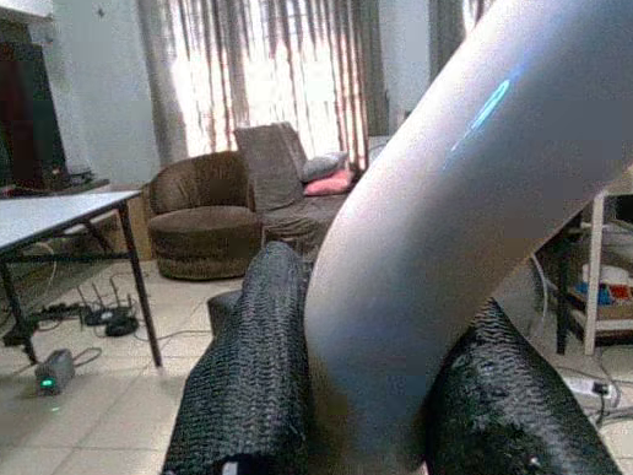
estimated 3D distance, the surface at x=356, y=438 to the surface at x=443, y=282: 2.7 cm
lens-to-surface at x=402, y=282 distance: 6.1 cm
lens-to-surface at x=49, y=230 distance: 119.8 cm
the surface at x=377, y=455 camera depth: 7.2 cm
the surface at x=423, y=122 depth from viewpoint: 6.4 cm
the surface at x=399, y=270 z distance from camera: 6.1 cm
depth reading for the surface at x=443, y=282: 6.1 cm
